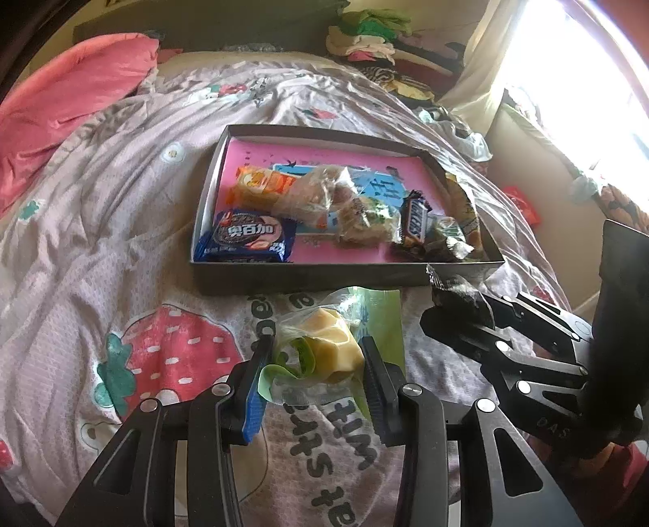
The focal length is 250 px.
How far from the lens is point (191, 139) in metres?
0.260

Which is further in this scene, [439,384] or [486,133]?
[486,133]

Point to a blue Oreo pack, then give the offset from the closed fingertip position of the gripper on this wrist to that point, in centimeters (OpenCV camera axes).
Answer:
(247,239), offset (-5.1, -6.2, 4.2)

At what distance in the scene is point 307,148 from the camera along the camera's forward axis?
1.003ft

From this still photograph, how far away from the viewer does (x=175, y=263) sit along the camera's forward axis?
16.7 centimetres

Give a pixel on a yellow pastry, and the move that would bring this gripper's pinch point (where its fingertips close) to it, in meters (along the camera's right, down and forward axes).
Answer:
[333, 340], offset (0.006, -0.009, -0.031)

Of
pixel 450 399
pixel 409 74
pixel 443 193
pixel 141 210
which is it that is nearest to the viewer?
pixel 450 399

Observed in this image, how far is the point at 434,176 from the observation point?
1.063ft

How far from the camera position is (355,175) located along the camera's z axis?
0.290 m

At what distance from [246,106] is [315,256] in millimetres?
359

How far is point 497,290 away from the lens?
0.826 ft

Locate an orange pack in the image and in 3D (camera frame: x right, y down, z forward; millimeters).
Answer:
[259, 187], at (-53, -80, 209)

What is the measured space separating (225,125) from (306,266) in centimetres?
29.8

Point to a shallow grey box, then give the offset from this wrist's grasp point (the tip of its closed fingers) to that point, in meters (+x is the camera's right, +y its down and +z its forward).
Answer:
(345, 270), offset (0.018, -0.040, 0.046)

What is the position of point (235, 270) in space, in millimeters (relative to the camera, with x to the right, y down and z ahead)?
(-55, -4, 157)

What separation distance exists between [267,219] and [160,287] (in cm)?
9.6

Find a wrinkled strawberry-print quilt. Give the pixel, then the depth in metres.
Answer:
(121, 243), 0.167 metres

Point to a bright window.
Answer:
(587, 81)

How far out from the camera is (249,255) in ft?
0.534

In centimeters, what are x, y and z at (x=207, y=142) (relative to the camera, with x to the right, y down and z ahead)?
(-14.8, -17.8, 27.3)

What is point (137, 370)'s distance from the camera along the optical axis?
12.2 centimetres

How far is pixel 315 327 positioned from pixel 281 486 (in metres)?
0.108

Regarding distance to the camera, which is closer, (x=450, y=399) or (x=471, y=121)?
(x=450, y=399)
